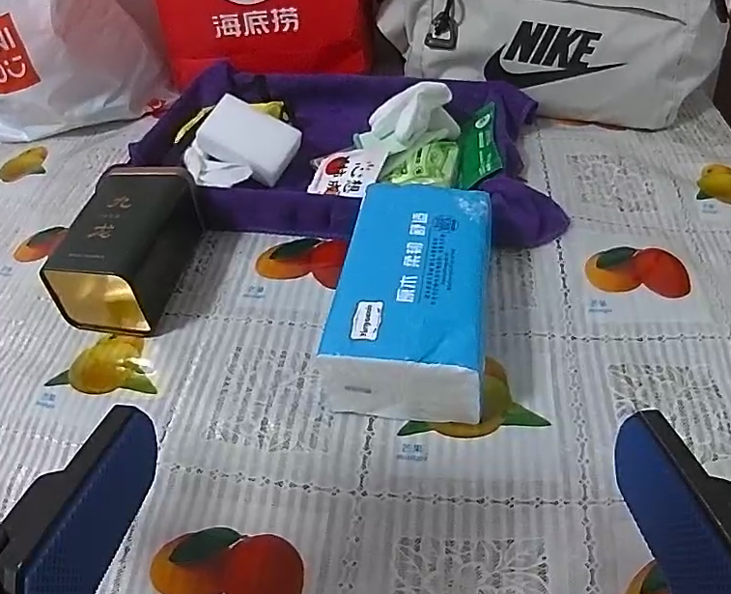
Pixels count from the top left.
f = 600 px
distance camera the white sponge block at column 250, row 148
Reply in plain English.
Depth: 491 millimetres.
how far is the dark tin at column 120, row 249 from the blue tissue pack at column 414, row 297 in real life
Reply in plain English.
About 201 millimetres apart.
Guess how far the dark tin at column 120, row 249 is from the lens. Reply in plain English.
The camera is 378 millimetres from the dark tin at column 120, row 249.
How far does the blue tissue pack at column 414, row 297 lie from the point of view of this shot? Reply in plain English.
Close to 334 millimetres.
The purple cloth at column 279, row 211 or the spot at column 117, row 37: which one is nearer the camera? Reply in plain English.
The purple cloth at column 279, row 211 is the nearer one.
Guess how far the spot at column 23, row 430 is from the lens. Reply in plain English.
It's about 351 millimetres away.
How do the spot at column 154, row 49 and the spot at column 174, row 206 compare, which is closer to the camera? Reply in plain English.
The spot at column 174, row 206 is closer.
How far back from the lens is the spot at column 530, row 168? Reply in plain English.
Somewhere near 511 millimetres.
